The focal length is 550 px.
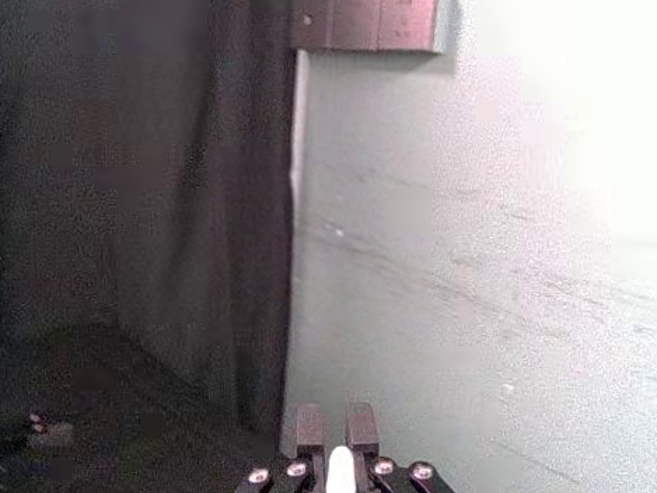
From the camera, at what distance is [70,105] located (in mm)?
786

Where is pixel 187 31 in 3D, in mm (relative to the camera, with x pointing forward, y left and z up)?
(833, 222, 337)

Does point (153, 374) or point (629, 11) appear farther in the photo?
point (153, 374)

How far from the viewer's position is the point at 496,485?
2.724ft

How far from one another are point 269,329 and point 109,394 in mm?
335

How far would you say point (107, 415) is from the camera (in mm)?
697

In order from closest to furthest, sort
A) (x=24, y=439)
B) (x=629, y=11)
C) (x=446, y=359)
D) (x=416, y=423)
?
(x=24, y=439)
(x=629, y=11)
(x=446, y=359)
(x=416, y=423)

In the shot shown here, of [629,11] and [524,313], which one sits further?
[524,313]

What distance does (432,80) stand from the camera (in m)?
0.78

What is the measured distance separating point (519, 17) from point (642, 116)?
190 millimetres

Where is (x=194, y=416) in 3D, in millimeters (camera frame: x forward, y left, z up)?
(711, 173, -218)

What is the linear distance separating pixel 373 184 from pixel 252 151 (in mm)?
214

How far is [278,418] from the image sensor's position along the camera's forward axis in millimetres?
1096

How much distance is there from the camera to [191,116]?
0.88 meters

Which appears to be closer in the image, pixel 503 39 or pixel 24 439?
pixel 24 439

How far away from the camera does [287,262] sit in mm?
983

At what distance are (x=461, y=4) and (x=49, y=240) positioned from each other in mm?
699

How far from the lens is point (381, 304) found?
908mm

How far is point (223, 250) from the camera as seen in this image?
976mm

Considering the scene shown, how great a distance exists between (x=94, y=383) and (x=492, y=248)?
58.1cm

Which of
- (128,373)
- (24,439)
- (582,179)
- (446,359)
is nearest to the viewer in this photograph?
(24,439)

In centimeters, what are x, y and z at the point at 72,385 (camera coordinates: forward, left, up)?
(75.0, 35.3, -19.2)

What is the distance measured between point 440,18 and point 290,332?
61.2 cm
